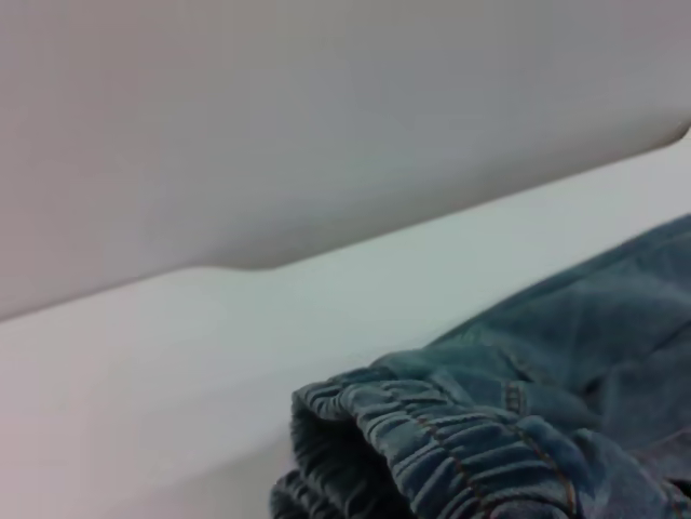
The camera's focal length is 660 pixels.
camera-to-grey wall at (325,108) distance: 38.0 centimeters.
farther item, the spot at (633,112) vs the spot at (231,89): The spot at (633,112).
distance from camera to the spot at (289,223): 42.9 centimeters.
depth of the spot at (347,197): 43.3 centimeters.
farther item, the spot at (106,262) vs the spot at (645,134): The spot at (645,134).
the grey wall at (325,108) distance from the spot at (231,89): 5.8 centimeters.
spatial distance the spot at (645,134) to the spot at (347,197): 24.3 centimeters.
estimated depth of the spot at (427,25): 36.9 centimeters.
